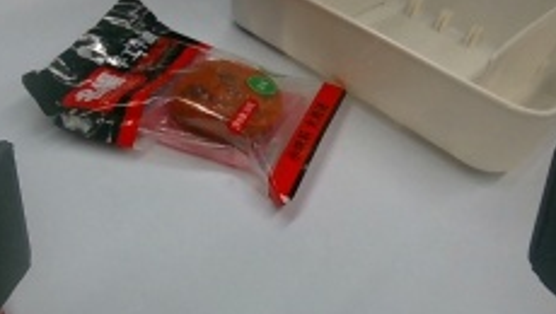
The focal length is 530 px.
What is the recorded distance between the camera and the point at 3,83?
0.958ft

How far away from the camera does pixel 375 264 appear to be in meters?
0.242

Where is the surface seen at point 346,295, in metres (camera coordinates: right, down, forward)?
(0.030, 0.060, 0.226)

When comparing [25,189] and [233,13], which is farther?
[233,13]

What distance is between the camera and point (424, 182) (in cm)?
28.7

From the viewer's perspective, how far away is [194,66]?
30.0cm

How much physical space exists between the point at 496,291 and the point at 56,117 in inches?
8.95

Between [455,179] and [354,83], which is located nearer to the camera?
[455,179]

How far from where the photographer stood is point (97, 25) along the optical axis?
320 millimetres

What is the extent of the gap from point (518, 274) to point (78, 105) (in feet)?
0.759

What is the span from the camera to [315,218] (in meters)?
0.257

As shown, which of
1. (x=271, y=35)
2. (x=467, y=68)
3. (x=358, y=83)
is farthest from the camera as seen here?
(x=467, y=68)

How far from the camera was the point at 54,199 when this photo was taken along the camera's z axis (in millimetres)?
238

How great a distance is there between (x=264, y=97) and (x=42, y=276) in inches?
5.64

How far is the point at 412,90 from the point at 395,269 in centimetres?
10.1

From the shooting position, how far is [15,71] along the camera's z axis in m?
0.302

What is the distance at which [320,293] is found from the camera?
0.739 feet

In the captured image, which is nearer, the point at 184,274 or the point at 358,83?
the point at 184,274

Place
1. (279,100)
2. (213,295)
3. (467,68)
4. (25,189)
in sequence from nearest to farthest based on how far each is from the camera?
(213,295), (25,189), (279,100), (467,68)

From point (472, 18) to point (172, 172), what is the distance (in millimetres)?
252

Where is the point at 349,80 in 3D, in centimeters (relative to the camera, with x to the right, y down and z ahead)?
(4.2, -4.5, 32.0)

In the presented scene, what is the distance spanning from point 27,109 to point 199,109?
0.318ft

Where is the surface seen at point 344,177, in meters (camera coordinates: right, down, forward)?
(0.035, 0.011, 0.281)
